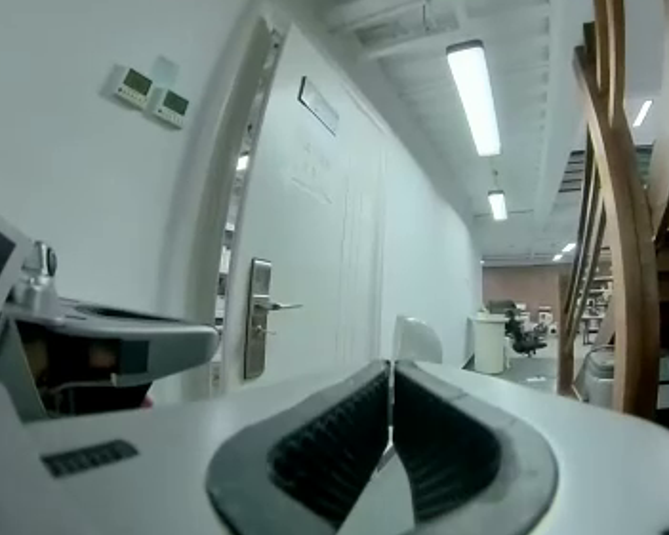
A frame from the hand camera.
[request] What's the camera depth reading for the spot at pixel (275, 52)? In centimeters, please. Number only.
[reply] 87.2
[request] What's the camera depth reading for the spot at pixel (309, 88)? In centimeters, please. Number only.
[reply] 99.6
[request] When you look at this photo, can you tell me which of the two, the spot at pixel (277, 278) or the spot at pixel (532, 290), is positioned farther away from the camera that took it?
[reply] spot at pixel (532, 290)
[request] Please tell me the depth of the spot at pixel (311, 254) as seen from the camera. In centimeters, please. Number only.
[reply] 107.7
[request] What depth does the camera see the spot at pixel (641, 202) at? In centimeters, please. Number only.
[reply] 74.6
[request] Looking at this photo, what's the depth of the spot at pixel (523, 292)? In centimeters, please. Number only.
[reply] 357.3
[request] How far does the spot at pixel (311, 254) sit from the spot at pixel (277, 278)? In centimeters, please. Number only.
[reply] 20.1
